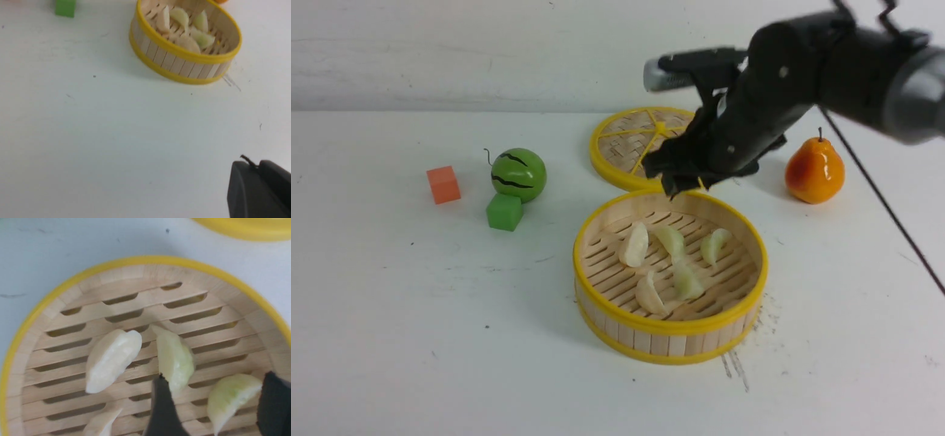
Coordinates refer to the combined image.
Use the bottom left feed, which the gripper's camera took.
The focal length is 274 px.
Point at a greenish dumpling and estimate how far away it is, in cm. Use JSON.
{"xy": [228, 396], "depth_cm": 21.4}
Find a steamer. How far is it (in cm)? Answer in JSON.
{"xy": [27, 321], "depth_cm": 22.7}
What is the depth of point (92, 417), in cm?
24.3
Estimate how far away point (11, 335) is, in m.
0.294
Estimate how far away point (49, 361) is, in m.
0.249
